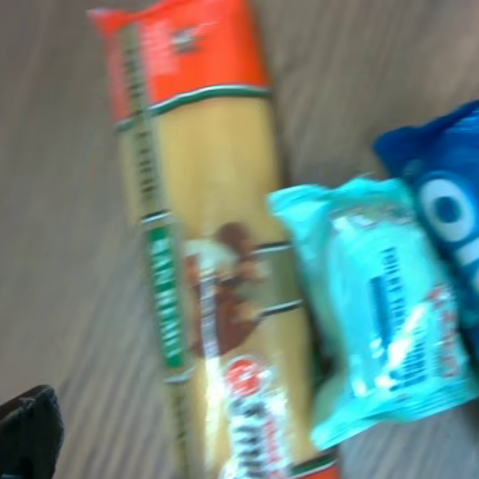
### If you rotated this photo by 180 degrees, would the light-blue packet at (375, 283) be the higher of the two, compared with the blue pack at (443, 154)?
yes

### Of two statements, 'the light-blue packet at (375, 283) is left of the centre' and 'the light-blue packet at (375, 283) is right of the centre', which is false, the second or the first?
the first

### Which sideways direction, left or right, would not bring the gripper nearer to the light-blue packet at (375, 283) as the camera sees it?
left

### In standard pixel coordinates, does the long red pasta packet at (184, 67) have a smaller x-coordinate than the blue pack at (443, 154)?
yes

### Suppose the blue pack at (443, 154) is dragged straight away from the long red pasta packet at (184, 67). Which way does it move in the camera's view, left or right?
right

